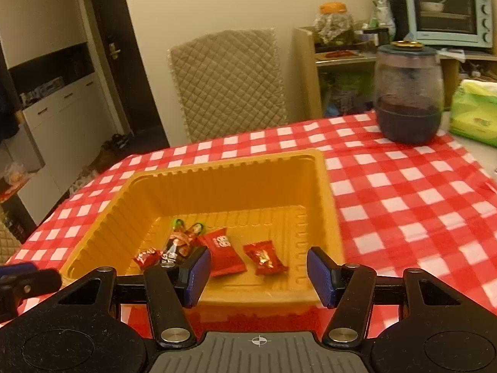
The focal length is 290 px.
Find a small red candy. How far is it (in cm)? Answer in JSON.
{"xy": [264, 258], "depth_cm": 28.0}
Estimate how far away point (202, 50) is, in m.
1.016
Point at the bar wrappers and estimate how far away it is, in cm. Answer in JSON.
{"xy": [179, 243], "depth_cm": 30.9}
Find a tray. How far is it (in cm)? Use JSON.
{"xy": [327, 196], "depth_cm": 26.8}
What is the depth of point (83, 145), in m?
2.345
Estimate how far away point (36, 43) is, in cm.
166.3
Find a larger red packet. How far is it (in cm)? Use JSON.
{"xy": [224, 251], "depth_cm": 29.4}
